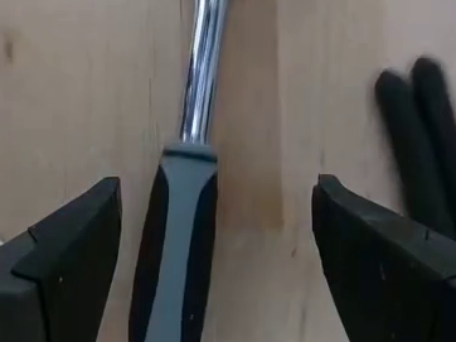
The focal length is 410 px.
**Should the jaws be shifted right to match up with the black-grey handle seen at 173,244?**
no

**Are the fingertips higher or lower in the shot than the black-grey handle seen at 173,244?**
In the shot, the fingertips appear higher than the black-grey handle seen at 173,244.

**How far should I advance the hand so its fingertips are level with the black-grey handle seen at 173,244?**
Roughly 17 millimetres ahead of the tips.

